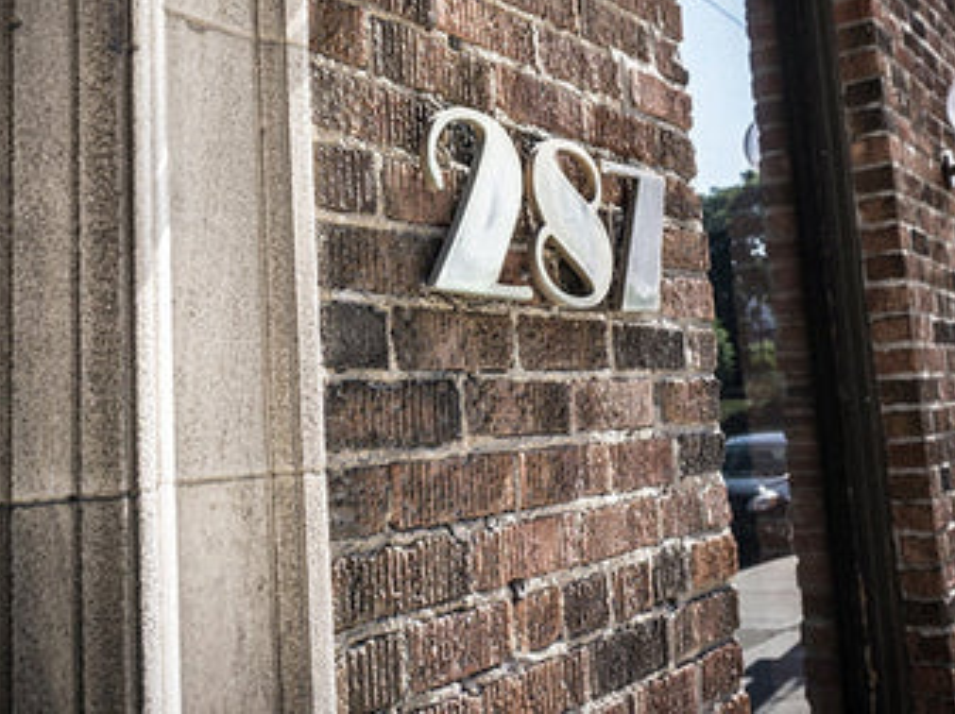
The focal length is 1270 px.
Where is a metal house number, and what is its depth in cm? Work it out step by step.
Position in the image: (556, 222)
Opposite edges: (429, 177), (658, 267)
Span in the image = sqrt((658 - 429)^2 + (267 - 177)^2) = 246 px
True span: about 32.3 cm
Depth = focal length * true span / span in the image = 1270 * 32.3 / 246 = 166.8 cm
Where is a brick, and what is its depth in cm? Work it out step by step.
Position in the image: (398, 579)
Opposite edges: (332, 596), (468, 562)
Span in the image = sqrt((468 - 332)^2 + (596 - 562)^2) = 140 px
True span: about 16.4 cm
Depth = focal length * true span / span in the image = 1270 * 16.4 / 140 = 148.8 cm
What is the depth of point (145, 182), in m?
1.276
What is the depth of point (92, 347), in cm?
124.1
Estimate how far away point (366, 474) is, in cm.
147.1
